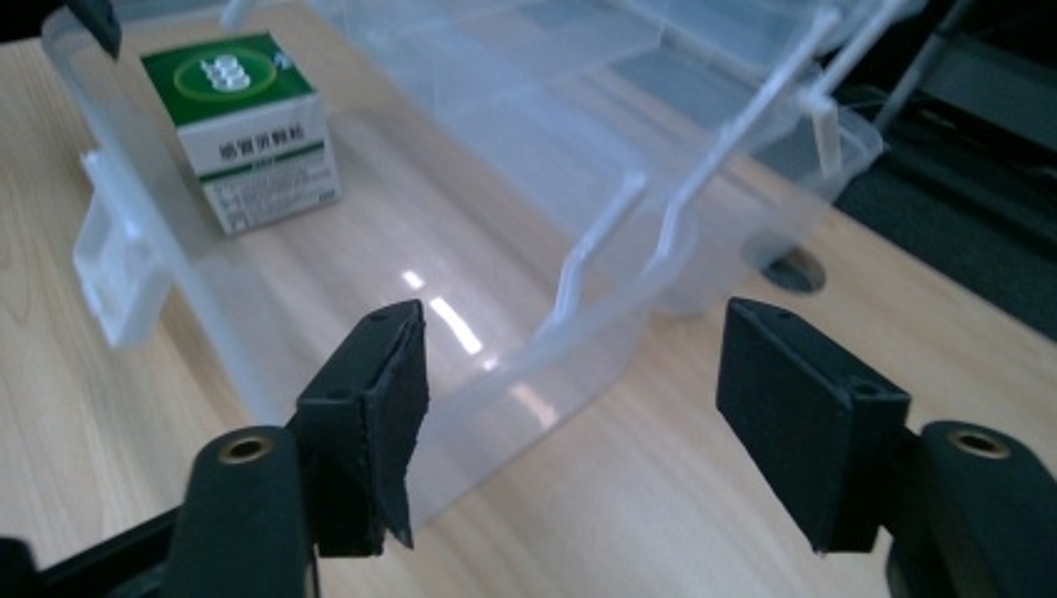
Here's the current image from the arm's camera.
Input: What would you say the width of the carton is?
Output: about 76mm
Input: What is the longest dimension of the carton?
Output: about 113mm
